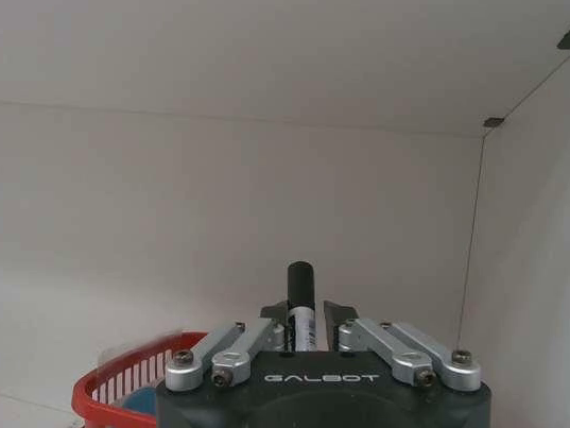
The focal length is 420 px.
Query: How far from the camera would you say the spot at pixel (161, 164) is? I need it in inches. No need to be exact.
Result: It's roughly 17 inches from the lens.
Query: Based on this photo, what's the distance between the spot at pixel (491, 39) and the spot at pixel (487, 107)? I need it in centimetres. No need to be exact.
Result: Around 10 centimetres.
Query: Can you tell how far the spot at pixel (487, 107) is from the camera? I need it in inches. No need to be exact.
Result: 11 inches or so.
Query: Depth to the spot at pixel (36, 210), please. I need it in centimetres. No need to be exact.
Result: Maybe 46 centimetres.
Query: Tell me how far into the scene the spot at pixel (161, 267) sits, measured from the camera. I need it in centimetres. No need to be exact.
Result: Looks like 42 centimetres.
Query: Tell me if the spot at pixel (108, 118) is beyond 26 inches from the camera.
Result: No
